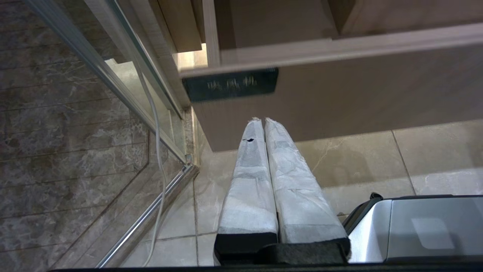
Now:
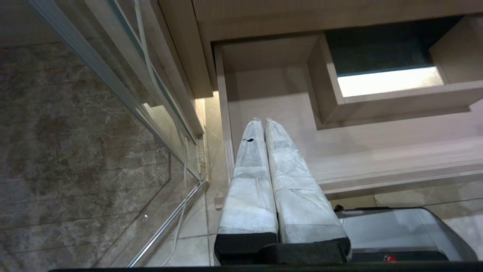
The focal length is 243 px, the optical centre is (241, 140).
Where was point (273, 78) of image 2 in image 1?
[282, 20]
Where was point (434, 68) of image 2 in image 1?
out of view
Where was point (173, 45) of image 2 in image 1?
out of view
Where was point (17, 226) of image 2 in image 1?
out of view
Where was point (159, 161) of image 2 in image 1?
[134, 140]
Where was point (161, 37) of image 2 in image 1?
out of view
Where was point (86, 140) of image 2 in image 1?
[44, 115]
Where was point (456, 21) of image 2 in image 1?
out of view
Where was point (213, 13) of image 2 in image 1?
out of view
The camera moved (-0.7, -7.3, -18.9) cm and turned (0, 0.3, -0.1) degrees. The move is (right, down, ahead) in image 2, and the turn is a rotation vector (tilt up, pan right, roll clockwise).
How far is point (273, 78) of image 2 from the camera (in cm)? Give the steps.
Match in image 1: (282, 20)
Lens distortion: small
Without the rotation = (282, 20) rotated by (0, -0.3, 0.1) degrees = (281, 20)
Disparity in y = 20 - 78 = -58 px
Pixels from centre = 20 - 140 = -120 px
Depth = (focal length · move down - pixels from centre · move ahead) / disparity = (243 · (-7.3) - (-120) · (-18.9)) / (-58) = (-1773.9 - 2268) / (-58) = -4041.9 / (-58) = 69.7 cm
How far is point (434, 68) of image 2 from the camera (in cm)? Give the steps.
Match in image 1: out of view, so can't triangulate
Estimated depth ≈ 73.9 cm
